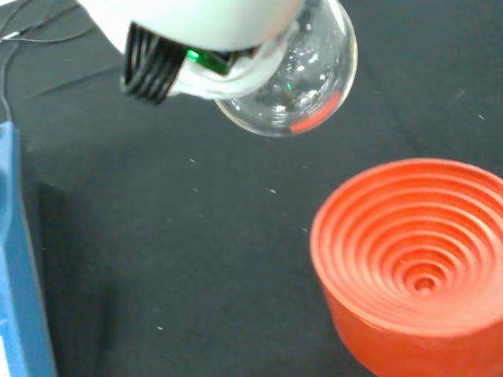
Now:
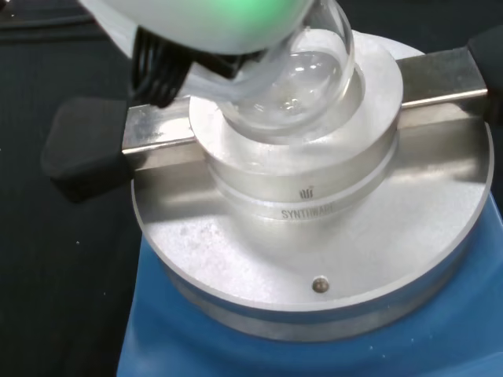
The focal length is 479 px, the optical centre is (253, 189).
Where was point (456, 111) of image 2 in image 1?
out of view
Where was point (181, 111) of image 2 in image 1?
out of view
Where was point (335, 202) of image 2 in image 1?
out of view
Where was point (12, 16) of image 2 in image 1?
out of view
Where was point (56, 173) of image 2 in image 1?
out of view
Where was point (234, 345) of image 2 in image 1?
out of view
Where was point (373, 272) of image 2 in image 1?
out of view
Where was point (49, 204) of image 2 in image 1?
out of view
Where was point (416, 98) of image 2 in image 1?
out of view
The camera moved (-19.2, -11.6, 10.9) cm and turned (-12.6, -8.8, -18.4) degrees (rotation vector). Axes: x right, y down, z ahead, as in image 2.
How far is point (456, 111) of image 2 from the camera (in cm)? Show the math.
In image 1: out of view, so can't triangulate
Estimated depth ≈ 17.4 cm
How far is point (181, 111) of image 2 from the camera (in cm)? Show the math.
In image 1: out of view, so can't triangulate
Estimated depth ≈ 19.0 cm
